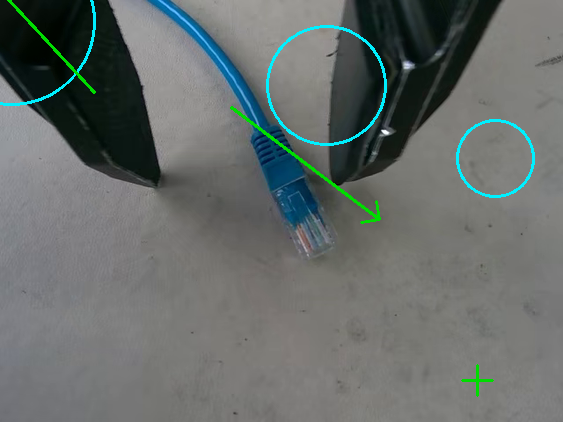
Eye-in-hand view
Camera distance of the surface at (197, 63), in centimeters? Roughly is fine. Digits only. 12
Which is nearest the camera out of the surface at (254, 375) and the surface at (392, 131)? surface at (392, 131)
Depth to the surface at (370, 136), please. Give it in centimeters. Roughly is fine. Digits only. 7
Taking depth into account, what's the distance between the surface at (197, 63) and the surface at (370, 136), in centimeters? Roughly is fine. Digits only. 7
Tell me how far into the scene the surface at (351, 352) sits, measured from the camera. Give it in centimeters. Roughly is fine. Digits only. 9
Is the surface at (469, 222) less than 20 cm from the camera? Yes.
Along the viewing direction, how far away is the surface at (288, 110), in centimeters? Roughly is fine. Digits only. 11
